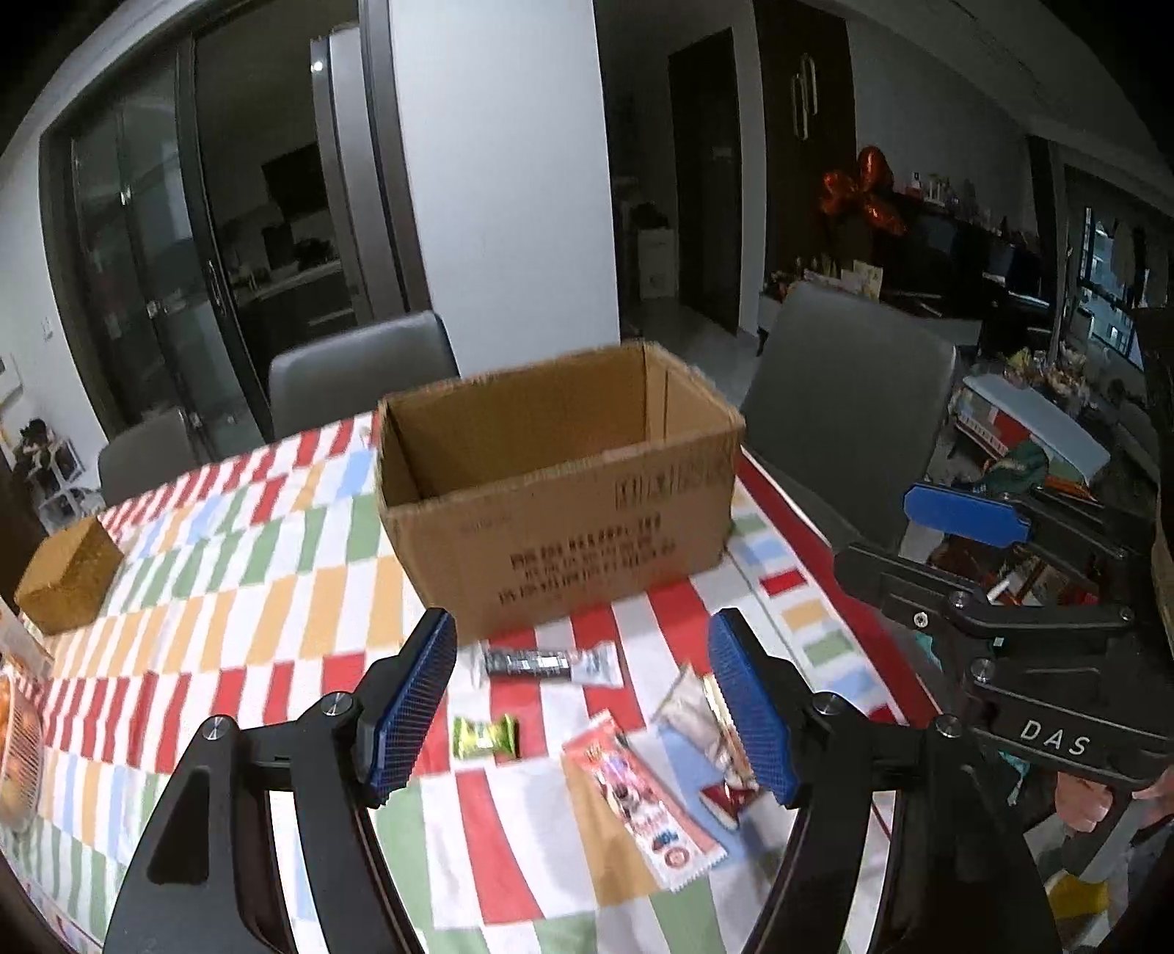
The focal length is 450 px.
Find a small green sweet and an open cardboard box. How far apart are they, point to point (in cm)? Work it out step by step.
Small green sweet: at (485, 736), depth ≈ 26.4 cm
Open cardboard box: at (558, 500), depth ≈ 25.8 cm
Offset across the image ≈ 16.4 cm
Depth offset = 26.4 − 25.8 = 0.6 cm
Total distance = √(offset across the image² + depth offset²) = √(16.4² + 0.6²) = 16.4 cm
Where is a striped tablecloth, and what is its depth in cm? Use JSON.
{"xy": [221, 632], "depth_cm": 34.2}
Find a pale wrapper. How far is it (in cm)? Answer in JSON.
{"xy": [698, 716], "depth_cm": 24.6}
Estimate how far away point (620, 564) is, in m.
0.318
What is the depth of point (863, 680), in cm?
27.0
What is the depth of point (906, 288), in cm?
210.6
